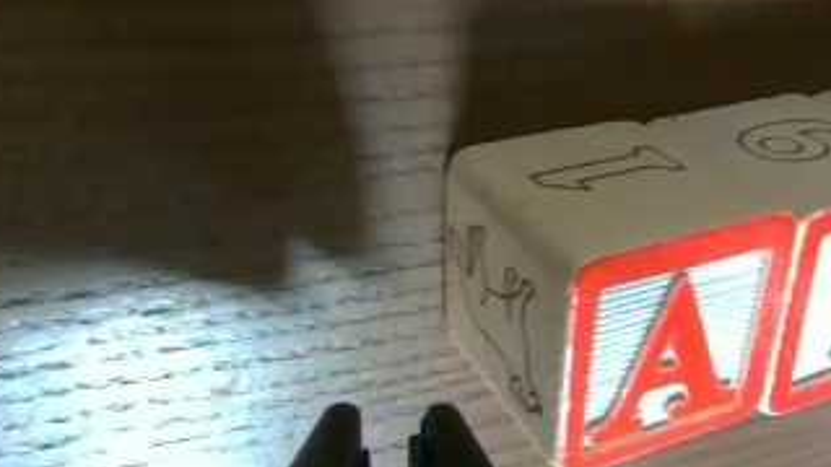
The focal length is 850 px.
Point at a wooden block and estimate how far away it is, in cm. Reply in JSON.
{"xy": [616, 252], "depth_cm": 8.5}
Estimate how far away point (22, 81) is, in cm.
8.6
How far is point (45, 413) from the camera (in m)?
0.101
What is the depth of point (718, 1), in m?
0.116
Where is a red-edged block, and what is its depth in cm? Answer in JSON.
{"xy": [679, 299], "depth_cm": 9.0}
